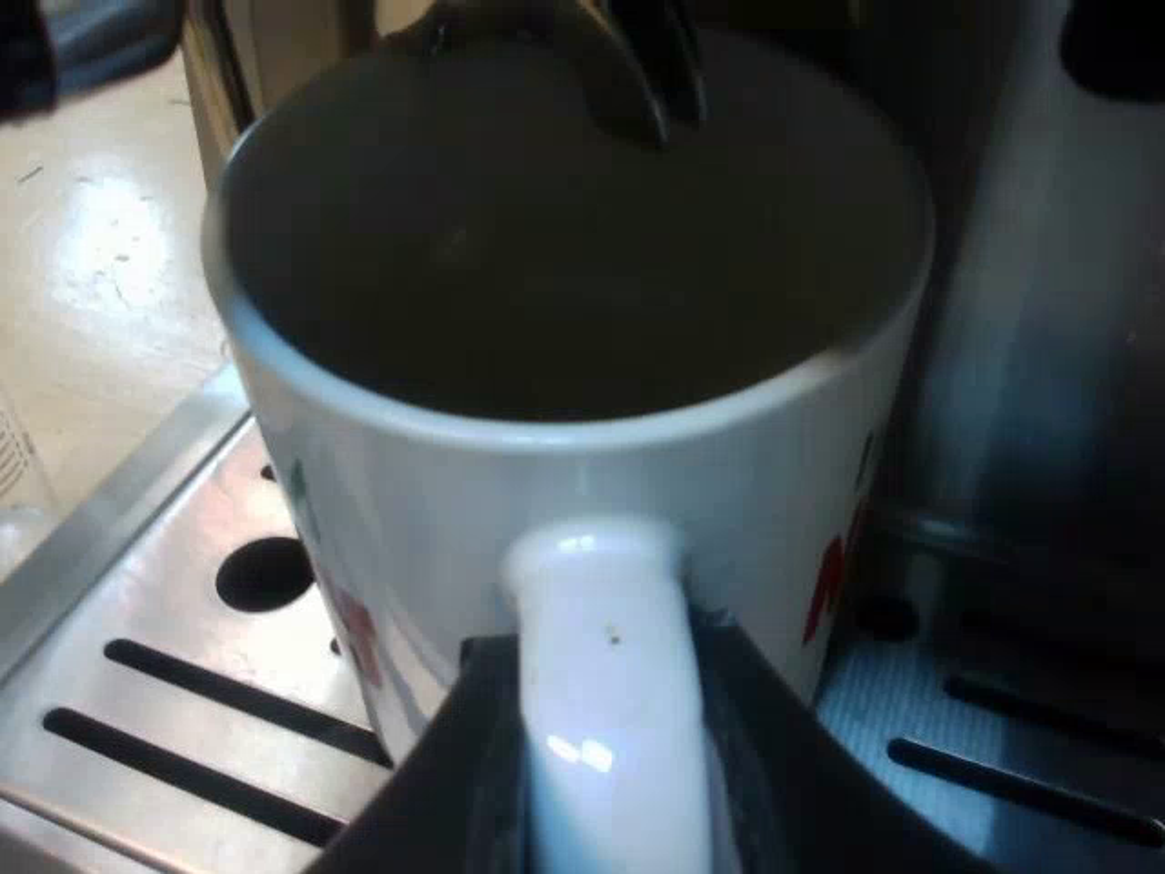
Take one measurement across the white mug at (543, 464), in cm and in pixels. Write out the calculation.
True size ≈ 7.1 cm
Edges: (277, 471), (873, 457)
Apparent size = √((873 - 277)² + (471 - 457)²) = 596 px
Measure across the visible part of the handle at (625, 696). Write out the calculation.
True size ≈ 1.5 cm
Edges: (522, 708), (699, 689)
Apparent size = √((699 - 522)² + (708 - 689)²) = 178 px
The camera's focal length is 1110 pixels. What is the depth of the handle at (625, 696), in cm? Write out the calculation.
Depth = focal length × true size / apparent size = 1110 × 1.5 / 178 = 9.4 cm
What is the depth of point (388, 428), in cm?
10.5
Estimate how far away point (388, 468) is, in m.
0.109
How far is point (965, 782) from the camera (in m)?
0.182
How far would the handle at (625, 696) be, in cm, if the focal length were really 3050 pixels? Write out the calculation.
Depth = focal length × true size / apparent size = 3050 × 1.5 / 178 = 25.7 cm
